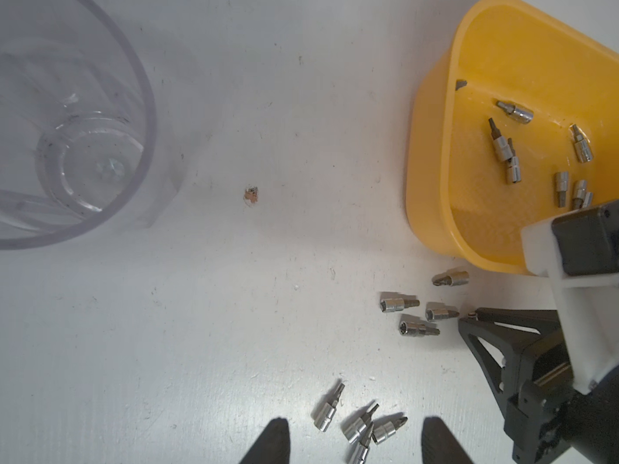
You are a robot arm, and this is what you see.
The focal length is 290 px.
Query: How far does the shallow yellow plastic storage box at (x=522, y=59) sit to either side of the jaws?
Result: Centering the tool tip on the shallow yellow plastic storage box at (x=522, y=59) calls for a sideways translation of 150 mm right.
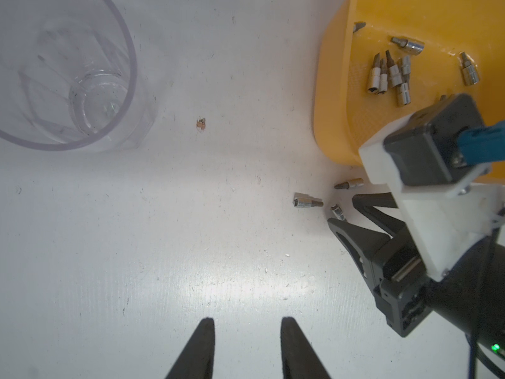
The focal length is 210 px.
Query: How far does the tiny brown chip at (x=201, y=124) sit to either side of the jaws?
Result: Centering the tool tip on the tiny brown chip at (x=201, y=124) calls for a sideways translation of 26 mm left.
